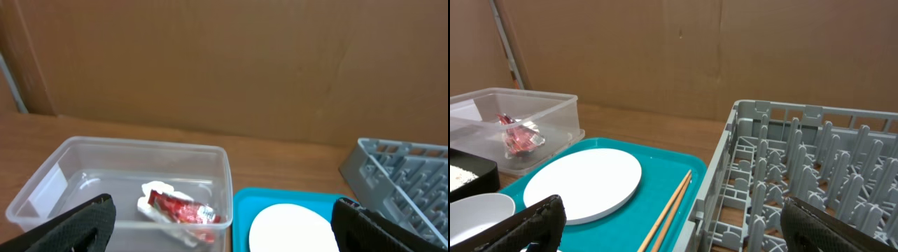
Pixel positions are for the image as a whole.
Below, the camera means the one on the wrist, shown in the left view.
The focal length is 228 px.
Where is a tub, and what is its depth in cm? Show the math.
Pixel: (41, 189)
Edge pixels: (22, 189), (232, 203)
Size in the image = sqrt((232 - 22)^2 + (203 - 189)^2) = 210 px
Physical size ≈ 31.6 cm
Depth = focal length * physical size / size in the image = 228 * 31.6 / 210 = 34.3 cm
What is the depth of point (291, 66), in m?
0.590
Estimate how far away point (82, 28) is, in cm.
55.4
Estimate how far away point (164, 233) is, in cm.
33.5
